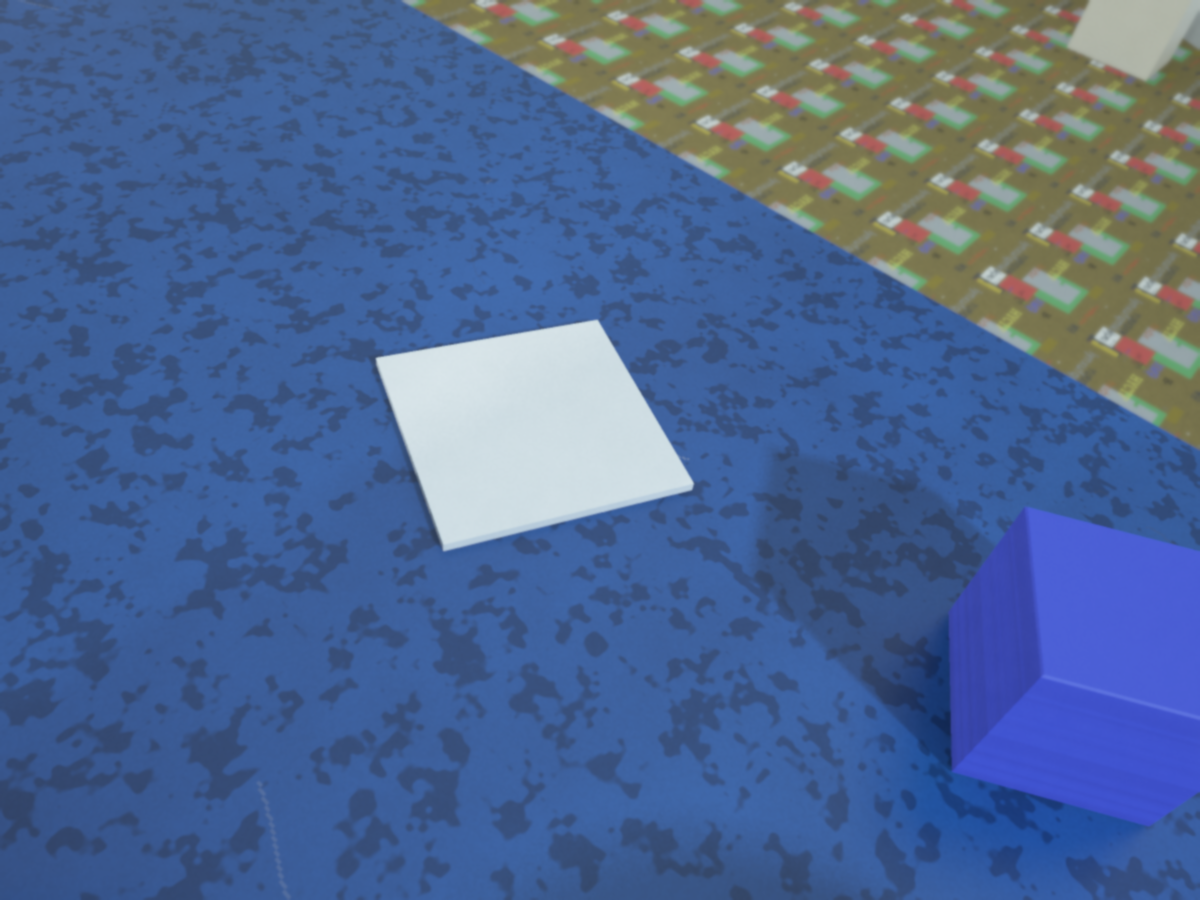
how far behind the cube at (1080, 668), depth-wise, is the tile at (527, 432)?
About 6.4 cm.
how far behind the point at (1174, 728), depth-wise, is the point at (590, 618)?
About 3.7 cm.
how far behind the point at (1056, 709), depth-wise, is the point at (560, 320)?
About 9.2 cm.
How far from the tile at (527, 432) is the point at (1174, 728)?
About 13.2 cm.
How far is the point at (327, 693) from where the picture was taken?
About 16.8 cm.
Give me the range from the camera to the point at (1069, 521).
About 16.9 cm.
